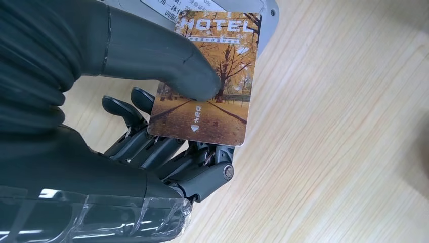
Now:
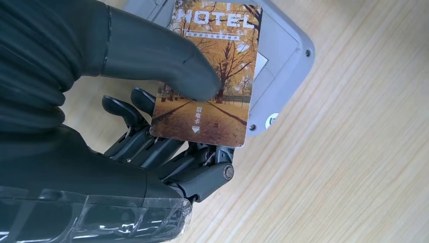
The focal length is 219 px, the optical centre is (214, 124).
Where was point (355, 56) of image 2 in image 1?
[317, 19]
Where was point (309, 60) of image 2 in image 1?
[274, 19]
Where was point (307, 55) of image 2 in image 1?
[273, 15]
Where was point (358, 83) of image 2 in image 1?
[321, 44]
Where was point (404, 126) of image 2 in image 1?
[363, 81]
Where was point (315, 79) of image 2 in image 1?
[282, 41]
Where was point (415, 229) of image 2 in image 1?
[374, 171]
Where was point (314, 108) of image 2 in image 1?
[284, 68]
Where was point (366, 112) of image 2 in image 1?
[329, 70]
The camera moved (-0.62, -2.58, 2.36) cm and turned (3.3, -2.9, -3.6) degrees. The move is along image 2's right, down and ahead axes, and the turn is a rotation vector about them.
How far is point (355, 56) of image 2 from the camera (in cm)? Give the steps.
In image 1: (317, 19)
Lens distortion: small
Corrected for the turn = (317, 19) rotated by (-3.3, 2.9, 3.6) degrees = (334, 39)
Parallax in x = 334 - 355 = -21 px
Pixels from centre = 334 - 214 = 120 px
Depth = (focal length * move right - pixels from centre * move ahead) / parallax = (219 * (-0.62) - 120 * 2.36) / (-21) = (-135.78 - 283.2) / (-21) = -418.98 / (-21) = 20.0 cm
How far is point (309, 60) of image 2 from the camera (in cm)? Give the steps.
In image 1: (274, 19)
Lens distortion: small
Corrected for the turn = (274, 19) rotated by (-3.3, 2.9, 3.6) degrees = (290, 37)
Parallax in y = 37 - 60 = -23 px
Pixels from centre = 37 - 124 = -87 px
Depth = (focal length * move down - pixels from centre * move ahead) / parallax = (219 * (-2.58) - (-87) * 2.36) / (-23) = (-565.02 - (-205.32)) / (-23) = -359.7 / (-23) = 15.6 cm
